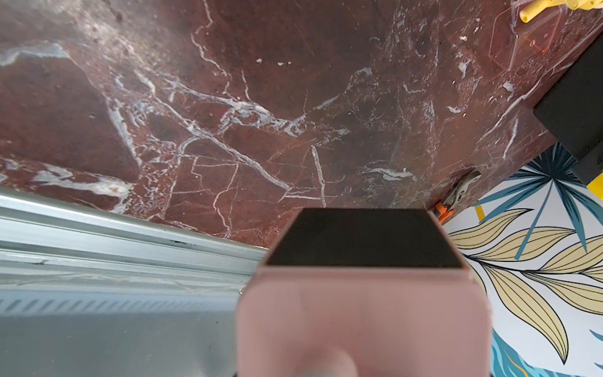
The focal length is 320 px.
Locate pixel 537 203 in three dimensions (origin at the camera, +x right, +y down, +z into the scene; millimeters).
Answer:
(543, 33, 654)

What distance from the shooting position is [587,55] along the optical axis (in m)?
0.370

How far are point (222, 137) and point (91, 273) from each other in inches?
6.59

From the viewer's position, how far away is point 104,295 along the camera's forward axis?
353 millimetres

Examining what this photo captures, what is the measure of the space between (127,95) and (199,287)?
0.264 meters

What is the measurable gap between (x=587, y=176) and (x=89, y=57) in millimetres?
527

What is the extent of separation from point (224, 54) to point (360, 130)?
153 millimetres

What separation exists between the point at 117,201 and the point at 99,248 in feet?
0.180

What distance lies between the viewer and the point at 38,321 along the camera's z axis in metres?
0.340

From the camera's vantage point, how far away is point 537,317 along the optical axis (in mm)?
603

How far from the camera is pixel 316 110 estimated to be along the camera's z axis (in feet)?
0.903

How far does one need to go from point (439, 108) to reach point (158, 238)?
0.314 metres

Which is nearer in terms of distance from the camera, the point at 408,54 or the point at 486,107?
the point at 408,54

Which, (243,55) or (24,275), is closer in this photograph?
(243,55)

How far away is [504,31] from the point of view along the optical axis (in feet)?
0.944

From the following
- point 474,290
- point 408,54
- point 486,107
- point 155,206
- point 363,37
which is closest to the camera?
point 474,290

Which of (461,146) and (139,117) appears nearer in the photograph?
(139,117)

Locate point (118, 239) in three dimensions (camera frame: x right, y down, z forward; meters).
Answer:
(-0.148, 0.039, 0.302)

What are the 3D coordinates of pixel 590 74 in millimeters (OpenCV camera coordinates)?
(392, -145, 368)

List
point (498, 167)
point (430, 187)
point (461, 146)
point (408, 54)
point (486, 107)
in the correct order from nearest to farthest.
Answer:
point (408, 54) < point (486, 107) < point (461, 146) < point (430, 187) < point (498, 167)

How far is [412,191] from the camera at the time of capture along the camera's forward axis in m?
0.485

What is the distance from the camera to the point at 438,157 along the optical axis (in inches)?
17.02

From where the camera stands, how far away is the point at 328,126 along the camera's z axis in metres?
0.296
